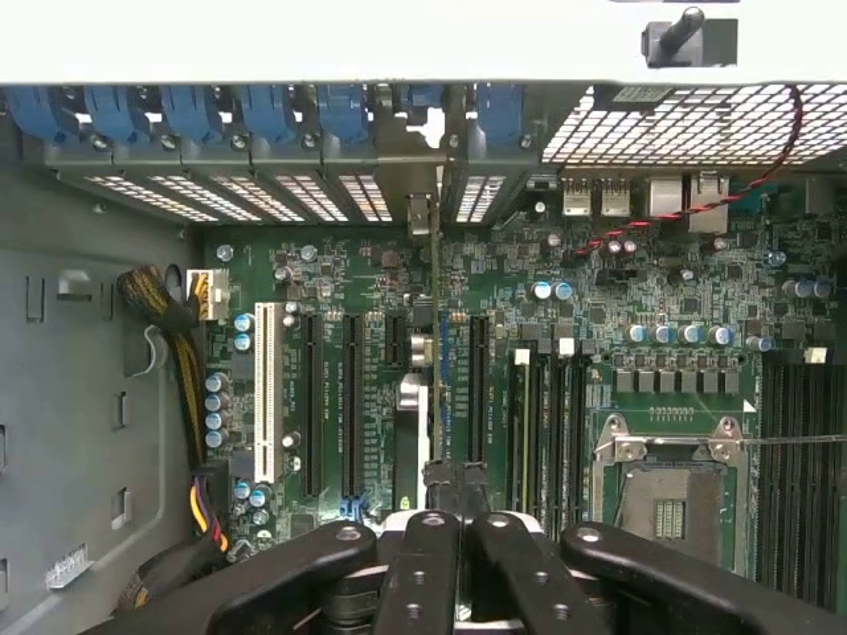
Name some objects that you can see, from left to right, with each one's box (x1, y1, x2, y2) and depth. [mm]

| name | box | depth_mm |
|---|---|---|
| blue plastic clip | [5, 86, 79, 146] | 134 |
| blue plastic clip | [85, 86, 151, 144] | 134 |
| black cable bundle | [114, 532, 226, 615] | 195 |
| black cable bundle | [118, 266, 206, 470] | 189 |
| blue plastic clip | [161, 86, 224, 146] | 134 |
| green motherboard | [205, 204, 847, 578] | 248 |
| blue plastic clip | [240, 85, 296, 144] | 132 |
| blue plastic clip | [318, 85, 368, 143] | 132 |
| blue plastic clip | [340, 496, 369, 523] | 255 |
| blue plastic clip | [401, 85, 443, 111] | 137 |
| blue plastic clip | [478, 83, 524, 146] | 131 |

